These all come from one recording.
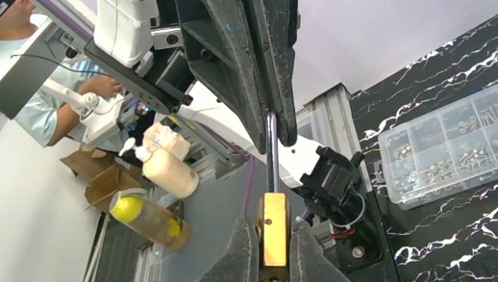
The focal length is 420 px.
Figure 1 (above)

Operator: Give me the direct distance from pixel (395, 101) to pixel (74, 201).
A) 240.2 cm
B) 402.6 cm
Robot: A)
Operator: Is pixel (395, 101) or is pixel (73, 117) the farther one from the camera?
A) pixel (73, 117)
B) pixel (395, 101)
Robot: A)
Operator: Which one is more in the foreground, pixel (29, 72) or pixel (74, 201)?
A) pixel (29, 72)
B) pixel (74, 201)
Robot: A)
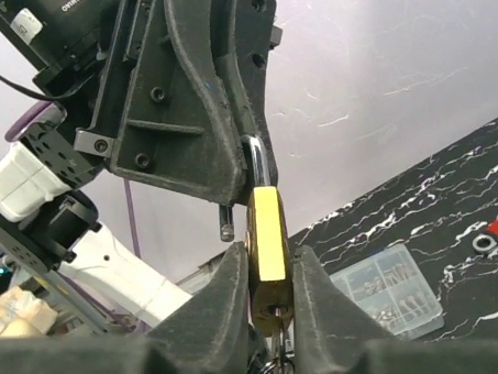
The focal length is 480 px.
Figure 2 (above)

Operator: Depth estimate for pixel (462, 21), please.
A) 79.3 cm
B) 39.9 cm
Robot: A)
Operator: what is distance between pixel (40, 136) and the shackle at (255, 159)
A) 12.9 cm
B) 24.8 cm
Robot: B)
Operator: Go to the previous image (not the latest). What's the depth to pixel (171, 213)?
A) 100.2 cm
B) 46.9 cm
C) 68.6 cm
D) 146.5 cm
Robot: A)
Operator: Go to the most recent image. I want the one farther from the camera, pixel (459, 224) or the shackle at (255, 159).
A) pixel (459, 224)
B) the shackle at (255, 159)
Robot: A)
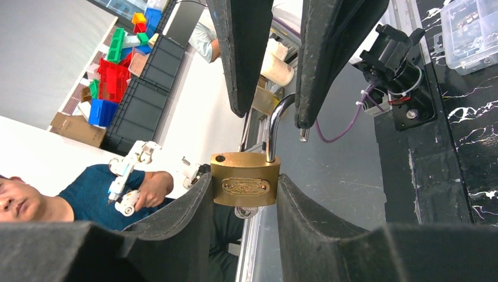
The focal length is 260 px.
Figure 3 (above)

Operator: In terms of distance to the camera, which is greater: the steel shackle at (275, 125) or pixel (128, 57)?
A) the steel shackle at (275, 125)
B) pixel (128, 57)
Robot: B)
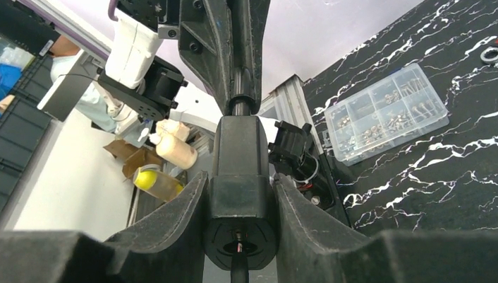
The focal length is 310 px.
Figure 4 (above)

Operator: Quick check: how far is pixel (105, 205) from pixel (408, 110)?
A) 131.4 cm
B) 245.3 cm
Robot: B)
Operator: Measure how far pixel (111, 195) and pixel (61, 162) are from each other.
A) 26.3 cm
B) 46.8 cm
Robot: B)
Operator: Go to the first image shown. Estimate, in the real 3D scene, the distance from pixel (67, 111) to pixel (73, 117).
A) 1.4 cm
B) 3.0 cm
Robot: B)
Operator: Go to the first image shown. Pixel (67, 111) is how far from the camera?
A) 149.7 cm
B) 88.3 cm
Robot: A)
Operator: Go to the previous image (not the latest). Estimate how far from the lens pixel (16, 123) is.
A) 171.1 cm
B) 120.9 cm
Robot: A)
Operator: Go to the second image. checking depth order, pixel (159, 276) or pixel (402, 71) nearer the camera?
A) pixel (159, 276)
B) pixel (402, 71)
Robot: A)
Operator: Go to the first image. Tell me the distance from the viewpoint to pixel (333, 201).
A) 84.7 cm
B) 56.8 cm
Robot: B)
